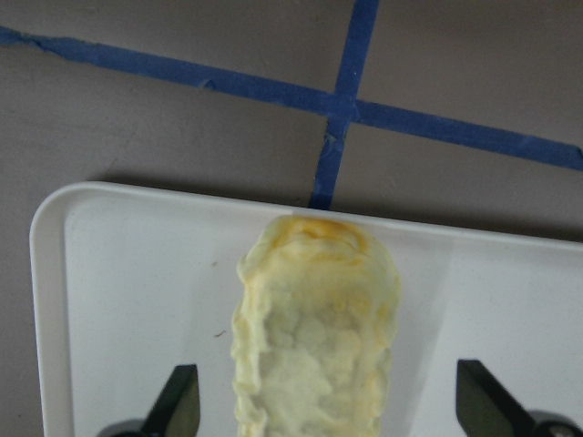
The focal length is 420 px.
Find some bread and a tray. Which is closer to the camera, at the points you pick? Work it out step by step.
Bread: pixel (314, 316), depth ~ 16.5 cm
Tray: pixel (137, 286), depth ~ 21.7 cm
Compare the depths: 16.5 < 21.7
Closer: bread
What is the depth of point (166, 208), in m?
0.204
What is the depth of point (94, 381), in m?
0.236
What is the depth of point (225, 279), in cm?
21.2
